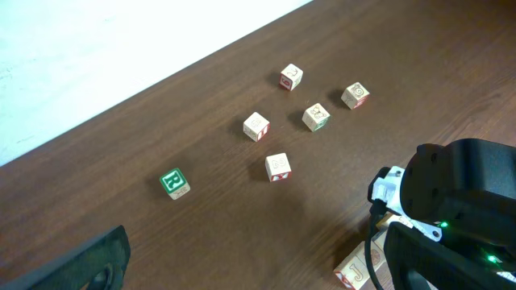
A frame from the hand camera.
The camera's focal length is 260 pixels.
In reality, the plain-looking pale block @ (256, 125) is 4 cm wide.
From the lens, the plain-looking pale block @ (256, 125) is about 42 cm away.
